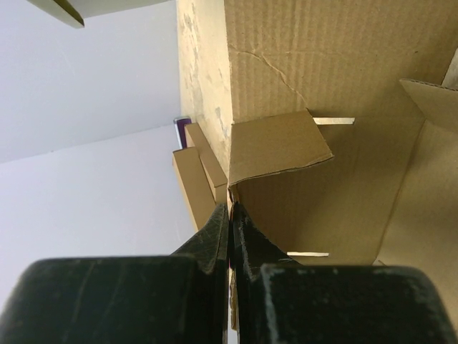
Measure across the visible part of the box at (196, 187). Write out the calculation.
True size ≈ 5.5 cm
Opposite edges: (182, 192), (207, 184)
Apparent size = √((207 - 182)² + (192 - 184)²) = 26 px
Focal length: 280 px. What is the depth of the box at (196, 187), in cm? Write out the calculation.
Distance from the camera = focal length × true size / apparent size = 280 × 5.5 / 26 = 59.2 cm
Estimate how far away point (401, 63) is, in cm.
12.4
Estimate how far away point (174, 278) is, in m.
0.032
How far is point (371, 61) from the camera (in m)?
0.124
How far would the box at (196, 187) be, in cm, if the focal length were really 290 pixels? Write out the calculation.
Distance from the camera = focal length × true size / apparent size = 290 × 5.5 / 26 = 61.3 cm
